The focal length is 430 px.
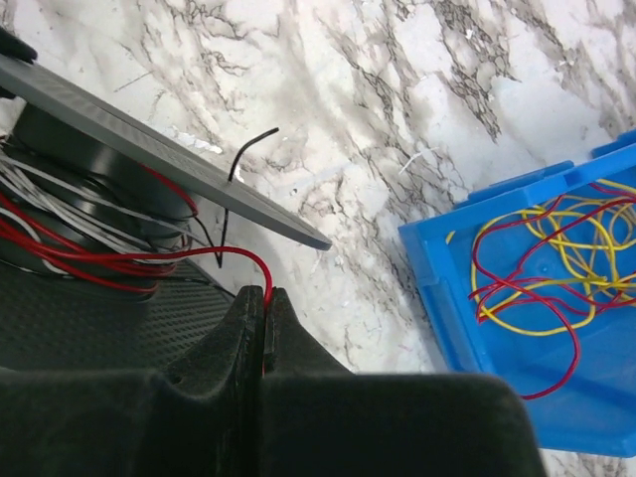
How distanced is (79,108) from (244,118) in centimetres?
22.5

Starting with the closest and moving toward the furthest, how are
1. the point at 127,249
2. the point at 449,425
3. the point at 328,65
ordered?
the point at 449,425
the point at 127,249
the point at 328,65

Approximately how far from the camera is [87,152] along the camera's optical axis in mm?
146

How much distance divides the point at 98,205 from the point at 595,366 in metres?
0.33

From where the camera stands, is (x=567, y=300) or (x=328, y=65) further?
(x=567, y=300)

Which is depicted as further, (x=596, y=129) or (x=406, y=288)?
(x=596, y=129)

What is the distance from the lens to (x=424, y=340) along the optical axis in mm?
334

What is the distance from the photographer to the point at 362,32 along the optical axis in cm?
34.0

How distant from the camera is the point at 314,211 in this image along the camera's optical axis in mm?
322

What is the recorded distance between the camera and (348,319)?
32.2 cm

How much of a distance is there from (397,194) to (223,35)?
17.7 cm

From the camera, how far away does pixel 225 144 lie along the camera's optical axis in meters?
0.31

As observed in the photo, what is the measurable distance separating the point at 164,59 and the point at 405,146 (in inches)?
7.57

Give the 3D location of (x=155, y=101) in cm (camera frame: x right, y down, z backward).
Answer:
(-11.7, -9.8, -30.1)

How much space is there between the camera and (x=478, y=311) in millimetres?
338

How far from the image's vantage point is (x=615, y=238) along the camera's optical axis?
369 millimetres

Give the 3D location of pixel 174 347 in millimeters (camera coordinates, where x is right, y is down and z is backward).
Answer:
(-55, 42, -161)

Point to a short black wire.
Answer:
(236, 160)
